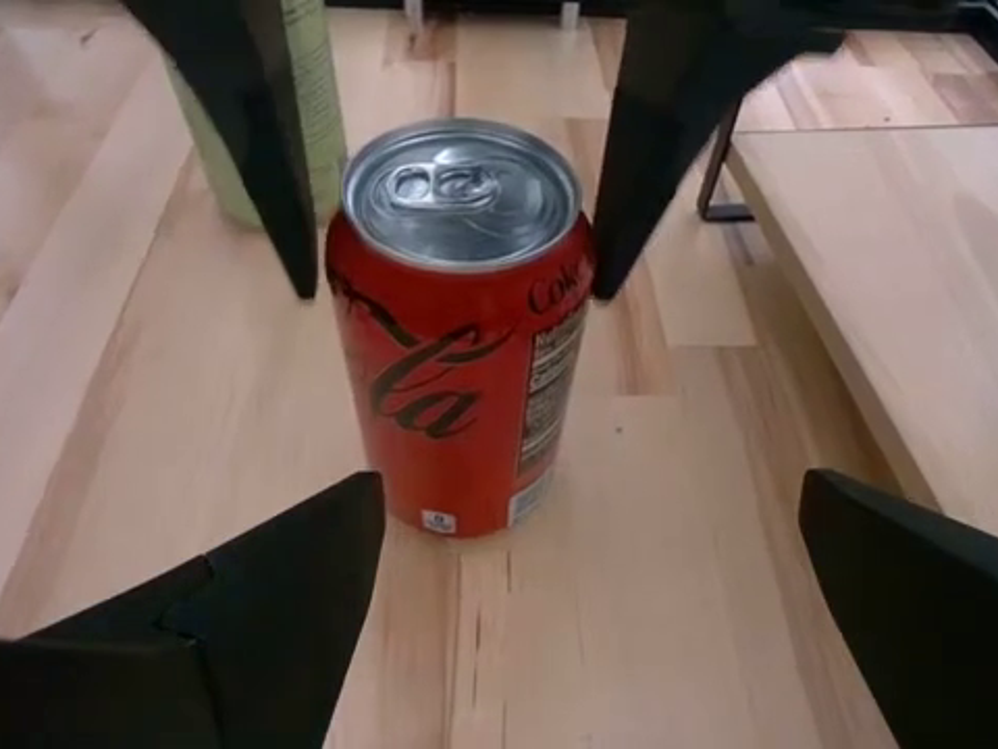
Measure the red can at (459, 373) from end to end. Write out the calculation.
True size: about 12.2 cm
Edge pixels: (459, 119), (459, 535)
Apparent size = 535 - 119 = 416 px
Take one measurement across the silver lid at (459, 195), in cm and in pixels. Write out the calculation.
True size: about 5.3 cm
Edge pixels: (344, 195), (579, 195)
Apparent size = 579 - 344 = 235 px
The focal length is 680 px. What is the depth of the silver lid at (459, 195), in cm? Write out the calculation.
Distance = focal length * true size / apparent size = 680 * 5.3 / 235 = 15.3 cm
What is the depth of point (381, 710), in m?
0.196
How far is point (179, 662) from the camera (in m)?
0.057
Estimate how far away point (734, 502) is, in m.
0.246
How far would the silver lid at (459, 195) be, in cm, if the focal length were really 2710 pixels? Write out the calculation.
Distance = focal length * true size / apparent size = 2710 * 5.3 / 235 = 61.1 cm
